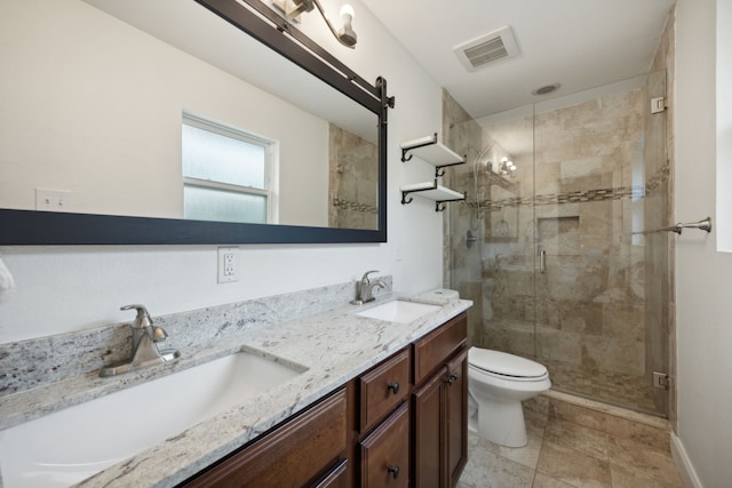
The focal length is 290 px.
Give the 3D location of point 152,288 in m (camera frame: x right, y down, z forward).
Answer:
(-0.59, 0.12, 0.81)

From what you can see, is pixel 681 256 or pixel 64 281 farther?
pixel 681 256

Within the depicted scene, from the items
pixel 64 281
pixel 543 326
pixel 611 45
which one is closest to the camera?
pixel 64 281

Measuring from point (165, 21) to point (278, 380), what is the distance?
3.46 feet

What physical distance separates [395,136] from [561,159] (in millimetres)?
1642

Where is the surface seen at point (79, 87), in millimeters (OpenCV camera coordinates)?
(-667, -365, 683)

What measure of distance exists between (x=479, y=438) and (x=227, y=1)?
2.53 m

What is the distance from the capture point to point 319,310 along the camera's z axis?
50.7 inches

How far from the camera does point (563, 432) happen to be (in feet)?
6.42

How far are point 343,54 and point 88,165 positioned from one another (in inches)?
48.4

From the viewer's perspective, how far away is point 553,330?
2.53 meters

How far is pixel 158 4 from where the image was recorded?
0.82 m

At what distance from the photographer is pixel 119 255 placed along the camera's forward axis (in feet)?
2.47

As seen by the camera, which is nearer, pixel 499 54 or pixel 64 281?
pixel 64 281

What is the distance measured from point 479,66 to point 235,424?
2.53 meters

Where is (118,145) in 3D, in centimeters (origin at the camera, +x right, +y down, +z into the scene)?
(-62, -25, 74)

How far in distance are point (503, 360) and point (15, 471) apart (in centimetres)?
215

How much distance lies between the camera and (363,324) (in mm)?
1107

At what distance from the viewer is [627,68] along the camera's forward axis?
2.16 m

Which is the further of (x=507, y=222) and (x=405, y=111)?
(x=507, y=222)

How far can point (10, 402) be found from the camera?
56cm

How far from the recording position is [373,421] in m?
0.86

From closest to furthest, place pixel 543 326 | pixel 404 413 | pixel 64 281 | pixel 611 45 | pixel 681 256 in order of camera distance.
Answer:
pixel 64 281, pixel 404 413, pixel 681 256, pixel 611 45, pixel 543 326
